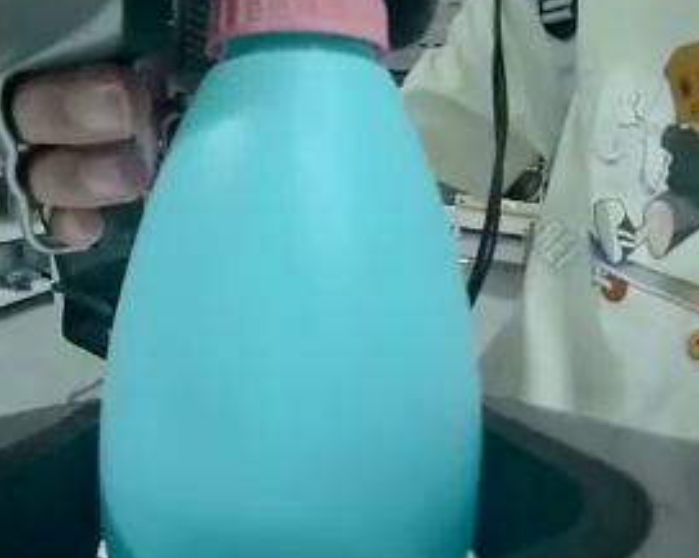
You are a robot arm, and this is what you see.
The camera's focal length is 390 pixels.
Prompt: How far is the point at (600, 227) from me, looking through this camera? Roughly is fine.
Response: 9 inches

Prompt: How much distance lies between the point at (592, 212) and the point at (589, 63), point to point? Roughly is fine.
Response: 4 inches

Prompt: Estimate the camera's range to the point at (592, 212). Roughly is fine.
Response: 9 inches

